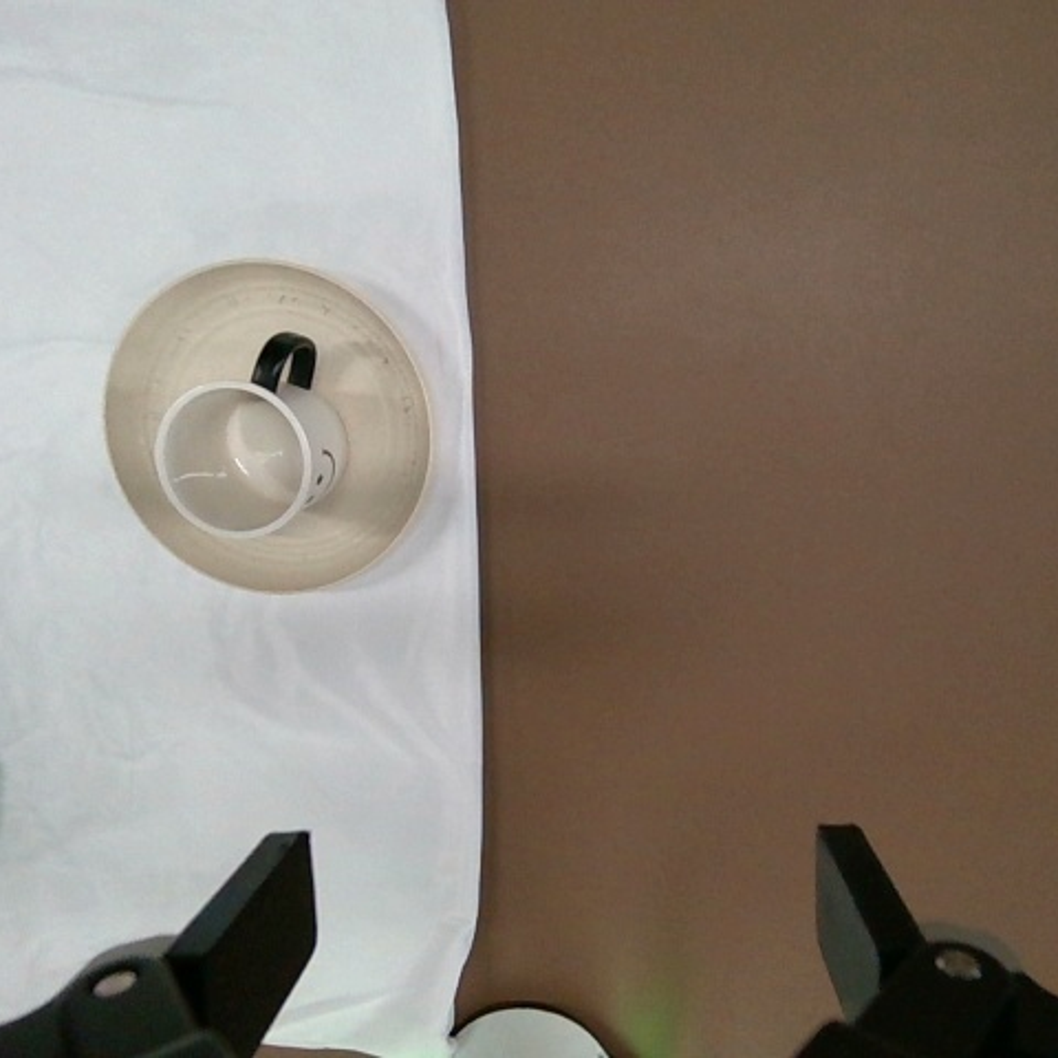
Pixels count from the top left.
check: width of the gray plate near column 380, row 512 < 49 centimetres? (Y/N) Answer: Y.
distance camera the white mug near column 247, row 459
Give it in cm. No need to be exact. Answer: Approx. 60 centimetres.
